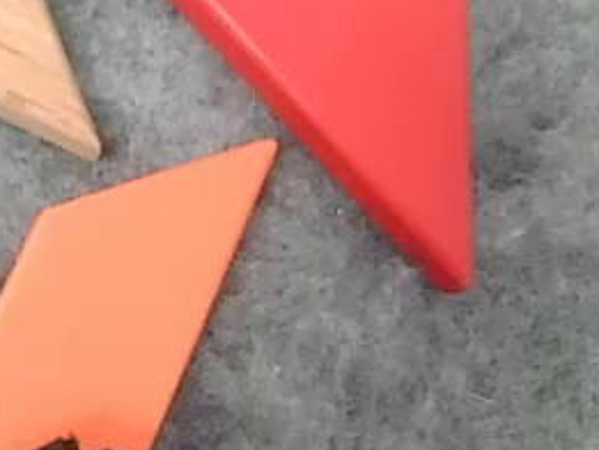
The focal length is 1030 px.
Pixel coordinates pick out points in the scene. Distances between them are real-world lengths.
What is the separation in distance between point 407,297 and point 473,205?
17 mm

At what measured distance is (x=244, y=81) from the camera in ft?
0.498

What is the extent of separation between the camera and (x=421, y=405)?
15.2 cm

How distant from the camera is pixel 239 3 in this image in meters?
0.142

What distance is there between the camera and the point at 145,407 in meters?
0.132

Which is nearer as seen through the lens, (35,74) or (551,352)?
(35,74)

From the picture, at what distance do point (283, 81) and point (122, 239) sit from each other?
1.21 inches

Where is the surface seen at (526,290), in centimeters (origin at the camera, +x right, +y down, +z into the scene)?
(3.4, 1.0, 16.1)

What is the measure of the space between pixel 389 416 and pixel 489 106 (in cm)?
5.0

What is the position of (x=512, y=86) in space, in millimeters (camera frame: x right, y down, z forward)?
(32, -21, 166)

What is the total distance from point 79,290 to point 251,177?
1.12 inches

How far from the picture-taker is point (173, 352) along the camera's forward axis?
13.5 centimetres

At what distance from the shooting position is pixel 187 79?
0.148m

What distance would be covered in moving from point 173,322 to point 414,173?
4.0 cm

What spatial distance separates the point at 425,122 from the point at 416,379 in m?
0.037

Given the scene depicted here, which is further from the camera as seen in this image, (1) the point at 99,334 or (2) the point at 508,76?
(2) the point at 508,76

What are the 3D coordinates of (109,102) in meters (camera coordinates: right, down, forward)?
(-0.026, -0.017, 0.144)

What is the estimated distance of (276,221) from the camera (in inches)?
5.89

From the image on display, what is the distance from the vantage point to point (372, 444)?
149 mm

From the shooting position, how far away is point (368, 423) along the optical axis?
14.9cm
